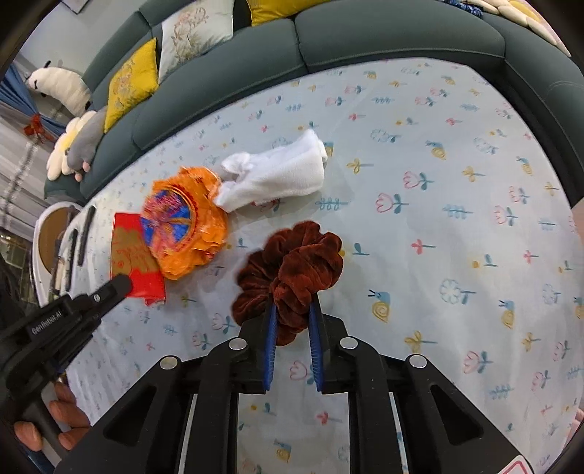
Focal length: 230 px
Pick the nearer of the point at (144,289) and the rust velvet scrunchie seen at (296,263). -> the rust velvet scrunchie seen at (296,263)
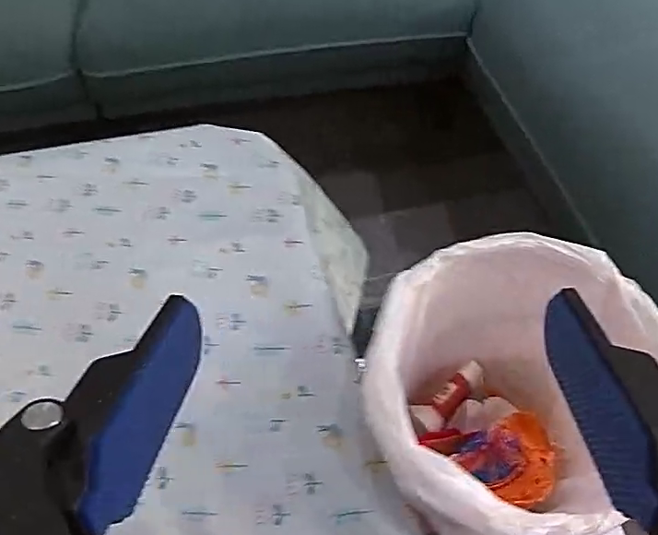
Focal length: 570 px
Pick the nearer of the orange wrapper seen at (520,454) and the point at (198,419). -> the point at (198,419)
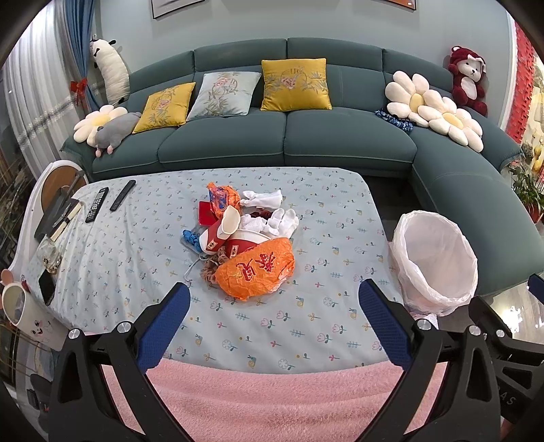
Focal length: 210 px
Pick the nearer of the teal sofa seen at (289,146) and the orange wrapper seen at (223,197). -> the orange wrapper
